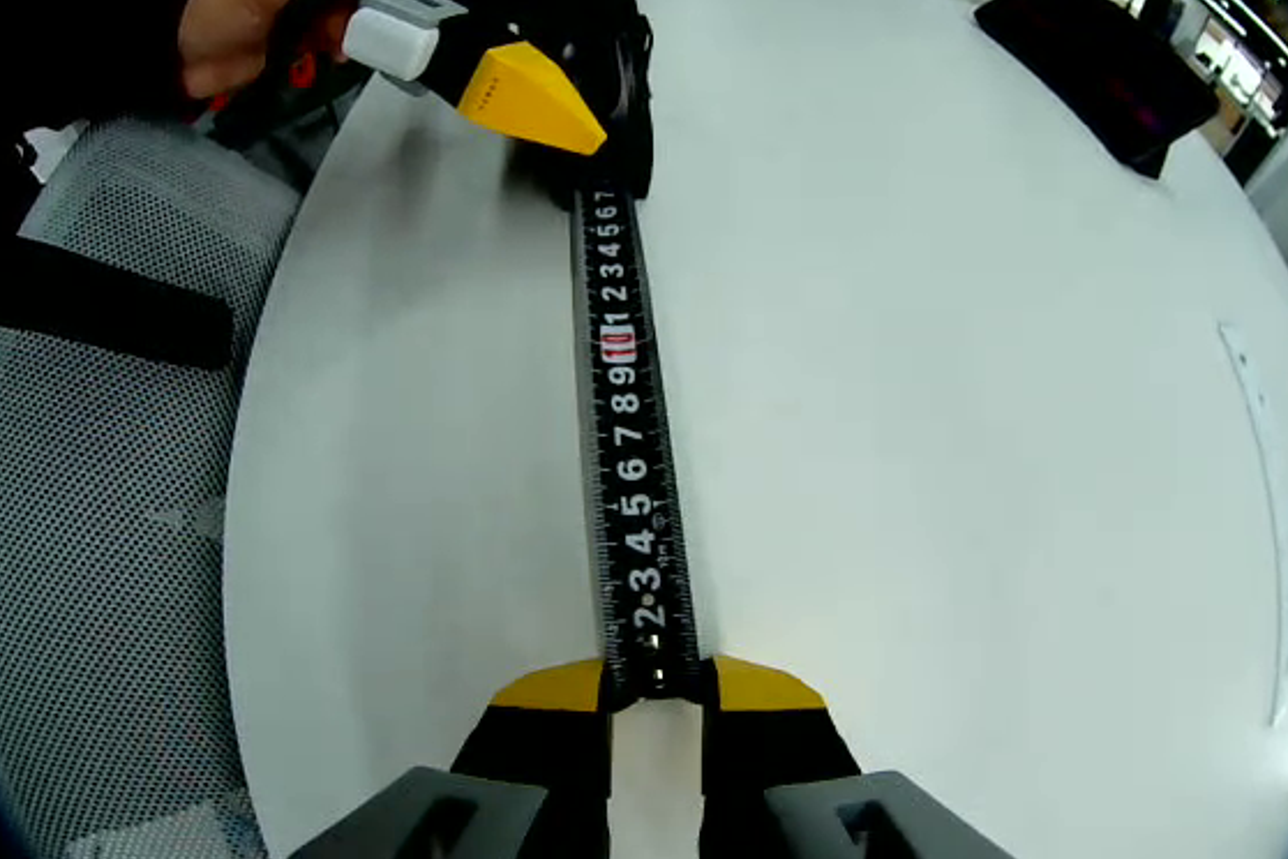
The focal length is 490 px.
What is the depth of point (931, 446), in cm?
13.8
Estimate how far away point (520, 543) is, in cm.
13.7
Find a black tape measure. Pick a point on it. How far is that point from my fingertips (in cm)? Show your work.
Where the fingertips would meet: pixel (673, 644), depth ~ 12.5 cm
Black tape measure: pixel (649, 643), depth ~ 10.9 cm
Ahead = object depth - fingertip depth = 10.9 - 12.5 = -1.6 cm
Right of the fingertips ~ -0.6 cm
Down from the fingertips ~ -0.9 cm
Distance = sqrt(ahead**2 + right**2 + down**2) = sqrt((-1.6)**2 + (-0.6)**2 + (-0.9)**2) = 1.9 cm
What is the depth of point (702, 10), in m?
0.240
